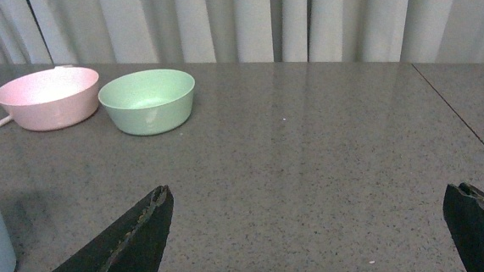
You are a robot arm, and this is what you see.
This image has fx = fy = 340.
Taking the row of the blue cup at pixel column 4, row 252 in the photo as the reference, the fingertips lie above it.
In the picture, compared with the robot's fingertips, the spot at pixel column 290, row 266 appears lower.
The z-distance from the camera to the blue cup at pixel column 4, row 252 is 0.25 meters.
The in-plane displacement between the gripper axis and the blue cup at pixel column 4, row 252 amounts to 0.21 meters to the left and 0.14 meters down.
